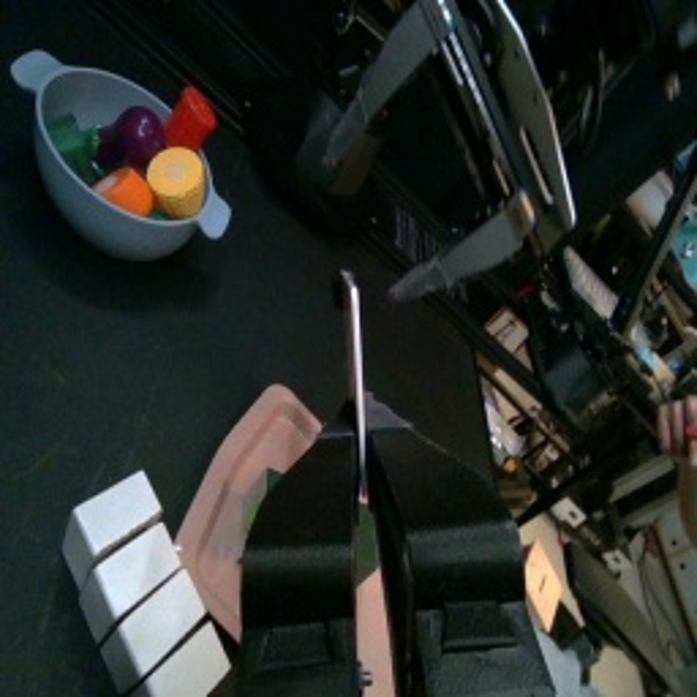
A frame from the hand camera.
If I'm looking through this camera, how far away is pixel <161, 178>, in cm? It's roughly 32.2 centimeters from the lens.
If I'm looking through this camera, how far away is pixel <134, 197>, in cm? It's roughly 31.1 centimeters from the lens.
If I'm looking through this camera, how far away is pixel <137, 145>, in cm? It's roughly 32.8 centimeters from the lens.
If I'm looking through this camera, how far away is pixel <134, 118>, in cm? It's roughly 32.8 centimeters from the lens.
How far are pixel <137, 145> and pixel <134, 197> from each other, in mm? About 39 millimeters.
